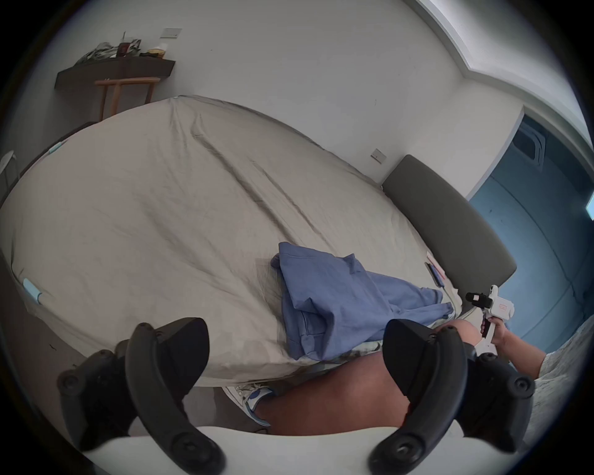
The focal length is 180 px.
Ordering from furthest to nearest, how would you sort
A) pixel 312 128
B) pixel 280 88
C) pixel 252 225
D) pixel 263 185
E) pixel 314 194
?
pixel 312 128
pixel 280 88
pixel 314 194
pixel 263 185
pixel 252 225

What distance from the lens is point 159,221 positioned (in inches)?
8.01

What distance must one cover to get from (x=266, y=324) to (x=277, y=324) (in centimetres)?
1.5

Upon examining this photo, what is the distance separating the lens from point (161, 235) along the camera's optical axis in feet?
0.635

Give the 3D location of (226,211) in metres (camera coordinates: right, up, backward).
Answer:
(-0.124, 0.048, -0.293)

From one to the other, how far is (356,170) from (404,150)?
65.4 centimetres

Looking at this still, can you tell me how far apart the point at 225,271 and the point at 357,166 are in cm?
170.7

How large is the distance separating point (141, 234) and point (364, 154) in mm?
1764

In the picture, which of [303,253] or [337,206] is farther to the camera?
[337,206]

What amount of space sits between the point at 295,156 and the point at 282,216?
51.5 cm

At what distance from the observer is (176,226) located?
216 millimetres

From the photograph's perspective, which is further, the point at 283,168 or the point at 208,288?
the point at 283,168

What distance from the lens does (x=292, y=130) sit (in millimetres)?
1251

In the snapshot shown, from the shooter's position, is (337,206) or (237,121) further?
(237,121)

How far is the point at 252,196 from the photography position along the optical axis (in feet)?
1.171

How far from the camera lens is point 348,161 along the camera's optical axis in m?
1.537

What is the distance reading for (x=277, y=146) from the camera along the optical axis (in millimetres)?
730

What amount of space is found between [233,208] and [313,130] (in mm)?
1324

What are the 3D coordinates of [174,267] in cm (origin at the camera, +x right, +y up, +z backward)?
(-15.0, -3.6, -17.9)

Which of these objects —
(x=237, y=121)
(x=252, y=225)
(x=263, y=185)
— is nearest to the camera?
(x=252, y=225)

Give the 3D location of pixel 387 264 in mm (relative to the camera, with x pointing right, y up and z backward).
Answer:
(283, -83, -500)

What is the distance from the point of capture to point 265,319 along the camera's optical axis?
201 mm

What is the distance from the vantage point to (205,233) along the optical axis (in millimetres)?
238
